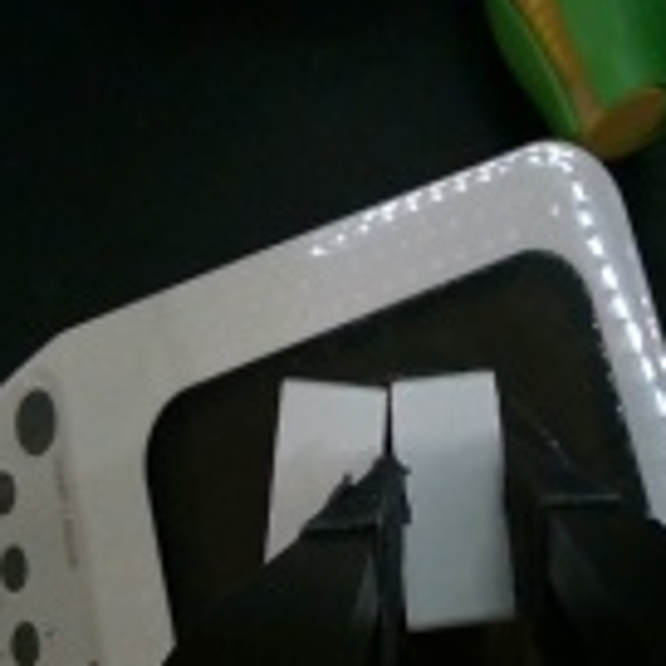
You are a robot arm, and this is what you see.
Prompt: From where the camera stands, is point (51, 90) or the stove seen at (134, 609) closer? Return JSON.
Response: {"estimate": "stove seen at (134, 609)"}

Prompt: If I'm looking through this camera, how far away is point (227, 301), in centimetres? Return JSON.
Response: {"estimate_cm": 19.1}

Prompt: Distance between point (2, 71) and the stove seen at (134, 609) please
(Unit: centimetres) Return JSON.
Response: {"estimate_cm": 13.4}

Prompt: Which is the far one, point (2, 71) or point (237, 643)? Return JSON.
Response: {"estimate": "point (2, 71)"}

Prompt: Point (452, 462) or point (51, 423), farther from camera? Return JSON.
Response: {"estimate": "point (51, 423)"}

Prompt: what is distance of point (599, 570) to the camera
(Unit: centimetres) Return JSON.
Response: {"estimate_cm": 9.2}

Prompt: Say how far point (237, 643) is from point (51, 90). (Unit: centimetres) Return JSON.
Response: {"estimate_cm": 18.8}

